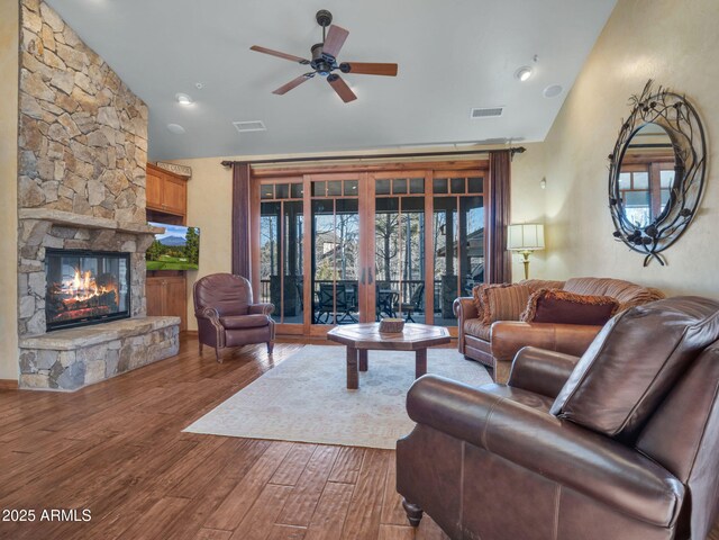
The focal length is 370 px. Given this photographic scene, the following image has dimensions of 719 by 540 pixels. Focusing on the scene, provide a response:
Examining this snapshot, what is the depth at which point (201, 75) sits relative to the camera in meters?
4.25

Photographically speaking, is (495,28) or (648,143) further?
(495,28)

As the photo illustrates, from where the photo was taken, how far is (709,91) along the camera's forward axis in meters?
2.13

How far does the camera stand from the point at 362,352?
3.72 m

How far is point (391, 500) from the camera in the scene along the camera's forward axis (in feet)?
5.63

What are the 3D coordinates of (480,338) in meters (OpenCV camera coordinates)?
(1.20, 0.67, 3.69)

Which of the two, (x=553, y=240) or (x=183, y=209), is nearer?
(x=553, y=240)

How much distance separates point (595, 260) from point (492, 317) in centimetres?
114

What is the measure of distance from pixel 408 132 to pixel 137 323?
13.4ft

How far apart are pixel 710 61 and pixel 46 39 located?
17.1 ft

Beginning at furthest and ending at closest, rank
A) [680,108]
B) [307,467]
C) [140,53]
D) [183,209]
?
[183,209] > [140,53] > [680,108] > [307,467]

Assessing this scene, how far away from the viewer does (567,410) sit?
3.59ft

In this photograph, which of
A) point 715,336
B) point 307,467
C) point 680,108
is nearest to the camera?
point 715,336

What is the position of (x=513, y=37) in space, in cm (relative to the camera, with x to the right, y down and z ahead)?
(152, -229, 367)

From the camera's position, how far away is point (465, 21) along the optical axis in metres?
3.54

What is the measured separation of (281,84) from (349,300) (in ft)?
10.1

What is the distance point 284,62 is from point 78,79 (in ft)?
6.89

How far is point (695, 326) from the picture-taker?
99 cm

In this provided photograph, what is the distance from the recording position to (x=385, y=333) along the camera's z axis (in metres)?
3.29

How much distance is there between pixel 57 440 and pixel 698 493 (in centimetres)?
308

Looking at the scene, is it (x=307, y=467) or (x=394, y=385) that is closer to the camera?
(x=307, y=467)

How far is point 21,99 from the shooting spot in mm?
3256

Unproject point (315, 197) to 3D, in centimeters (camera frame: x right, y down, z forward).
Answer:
(-69, -113, 579)
